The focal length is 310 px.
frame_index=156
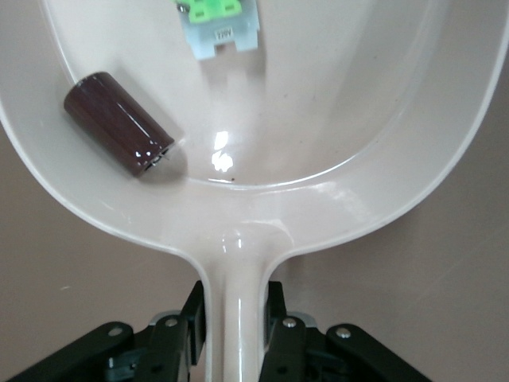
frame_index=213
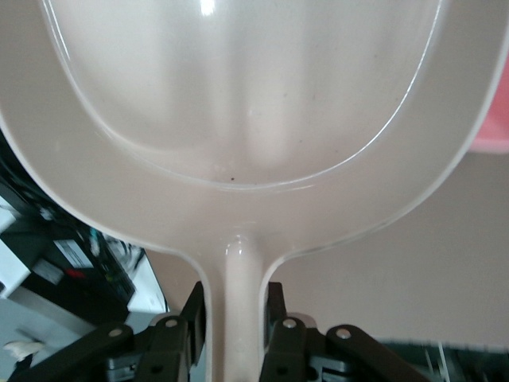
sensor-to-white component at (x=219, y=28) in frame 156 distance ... 159mm
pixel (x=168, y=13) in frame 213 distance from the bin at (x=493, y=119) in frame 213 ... 323mm
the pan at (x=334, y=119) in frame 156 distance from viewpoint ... 169mm
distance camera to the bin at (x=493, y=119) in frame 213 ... 310mm
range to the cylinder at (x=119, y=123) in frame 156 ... 163mm
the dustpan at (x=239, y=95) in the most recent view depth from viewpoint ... 174mm
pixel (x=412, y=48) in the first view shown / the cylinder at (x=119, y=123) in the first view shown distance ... 155mm
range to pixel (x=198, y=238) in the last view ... 155mm
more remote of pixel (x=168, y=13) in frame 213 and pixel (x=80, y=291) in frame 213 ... pixel (x=80, y=291) in frame 213
